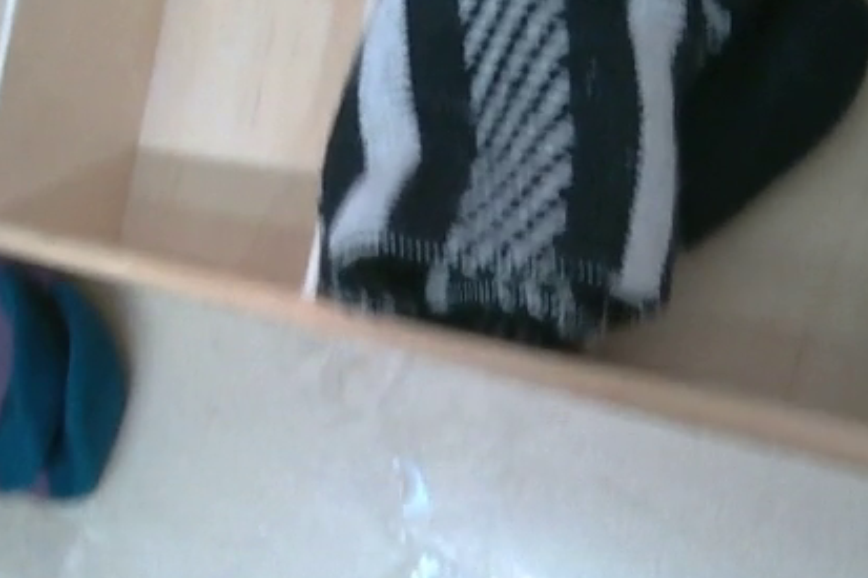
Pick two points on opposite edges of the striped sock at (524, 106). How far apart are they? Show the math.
Real size: about 9.5 cm
Opposite edges: (339, 106), (850, 106)
Size in pixels = 850 - 339 = 511 px
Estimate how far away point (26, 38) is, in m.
0.221
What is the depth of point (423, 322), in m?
0.157
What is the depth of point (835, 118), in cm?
15.4
